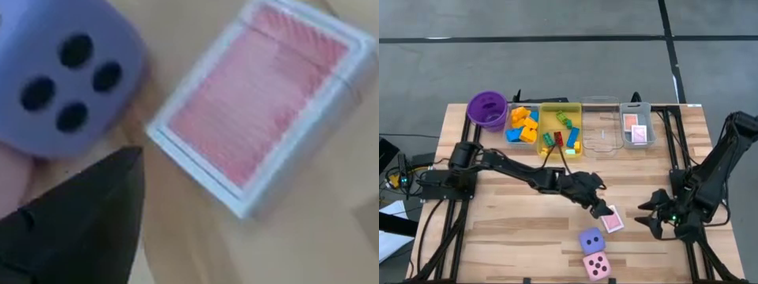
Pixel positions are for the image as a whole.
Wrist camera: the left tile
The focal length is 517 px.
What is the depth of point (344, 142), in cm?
21.8
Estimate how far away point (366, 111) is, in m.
0.220
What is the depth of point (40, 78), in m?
0.229
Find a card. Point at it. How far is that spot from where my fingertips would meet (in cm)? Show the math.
Where the fingertips would meet: pixel (271, 167), depth ≈ 10.9 cm
Card: pixel (259, 97), depth ≈ 22.7 cm
Ahead = object depth − fingertip depth = 22.7 − 10.9 = 11.8 cm
Right of the fingertips ≈ 0.6 cm
Down from the fingertips ≈ -1.1 cm
Distance = √(ahead² + right² + down²) = √(11.8² + 0.6² + (-1.1)²) = 11.9 cm
